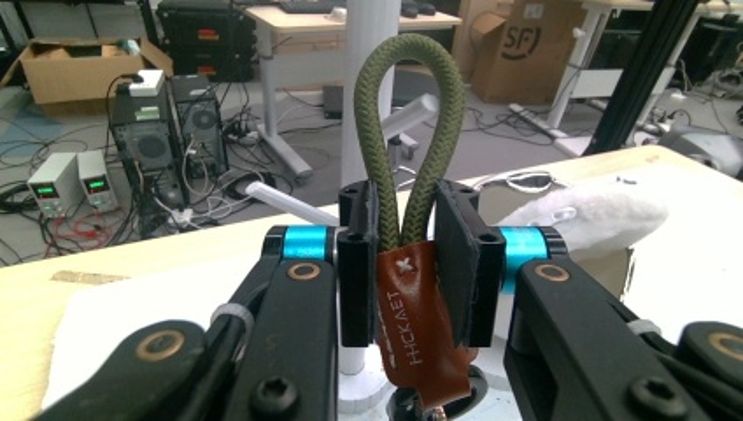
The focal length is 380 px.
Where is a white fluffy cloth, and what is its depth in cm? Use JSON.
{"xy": [601, 214], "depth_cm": 20.9}
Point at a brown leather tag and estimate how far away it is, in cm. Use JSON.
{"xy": [426, 363], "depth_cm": 9.6}
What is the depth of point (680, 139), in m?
1.843
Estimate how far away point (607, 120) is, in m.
1.346
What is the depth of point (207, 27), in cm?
228.5
